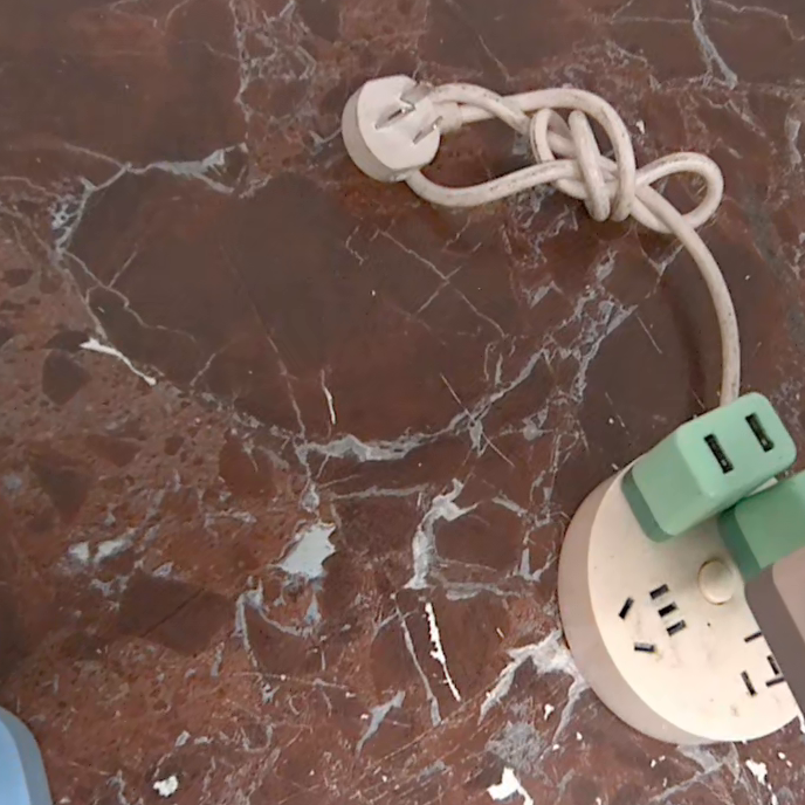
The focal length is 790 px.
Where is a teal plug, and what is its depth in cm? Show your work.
Position in the image: (729, 451)
Edge pixels: (633, 509), (779, 421)
Size in the image = sqrt((779 - 633)^2 + (509 - 421)^2) = 170 px
Real size ≈ 5.4 cm
Distance = focal length * real size / size in the image = 790 * 5.4 / 170 = 25.1 cm
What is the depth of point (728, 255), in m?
0.38
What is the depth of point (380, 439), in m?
0.29
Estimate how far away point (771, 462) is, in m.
0.25
